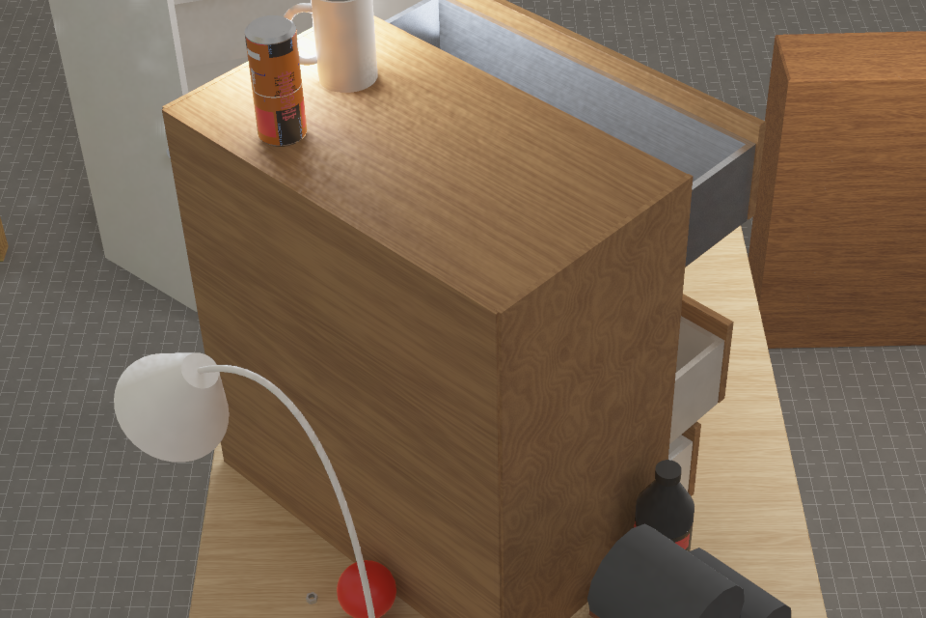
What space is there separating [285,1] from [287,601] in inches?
71.87

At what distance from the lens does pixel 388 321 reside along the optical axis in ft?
5.40

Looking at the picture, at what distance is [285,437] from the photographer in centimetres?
196.3

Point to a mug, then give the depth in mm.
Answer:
(341,42), 1742 mm

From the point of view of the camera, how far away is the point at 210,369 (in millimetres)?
1604

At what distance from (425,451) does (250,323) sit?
291 mm

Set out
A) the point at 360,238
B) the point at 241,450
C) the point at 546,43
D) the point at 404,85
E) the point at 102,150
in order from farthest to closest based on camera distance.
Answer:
the point at 102,150 → the point at 241,450 → the point at 546,43 → the point at 404,85 → the point at 360,238

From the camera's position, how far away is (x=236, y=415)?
2034 mm

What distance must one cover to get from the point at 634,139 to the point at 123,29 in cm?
138.4

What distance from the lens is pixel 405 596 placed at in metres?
1.94

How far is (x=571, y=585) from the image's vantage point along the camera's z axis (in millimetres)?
1891

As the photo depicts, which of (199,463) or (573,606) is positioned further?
(199,463)

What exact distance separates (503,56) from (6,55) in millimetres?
2496

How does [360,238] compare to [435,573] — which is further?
[435,573]

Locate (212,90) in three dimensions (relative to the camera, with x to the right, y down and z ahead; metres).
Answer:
(-0.281, -0.245, 1.794)

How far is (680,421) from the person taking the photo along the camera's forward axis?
1935 millimetres

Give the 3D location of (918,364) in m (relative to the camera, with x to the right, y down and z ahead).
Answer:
(0.904, 0.110, 3.172)

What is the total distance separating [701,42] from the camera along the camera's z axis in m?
4.08
